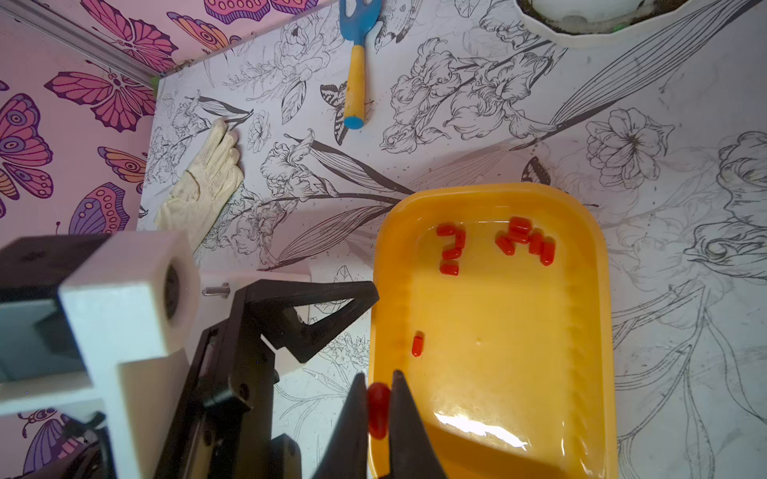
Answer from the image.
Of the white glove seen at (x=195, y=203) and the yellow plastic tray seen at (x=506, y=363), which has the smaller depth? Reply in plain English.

The yellow plastic tray, by the look of it.

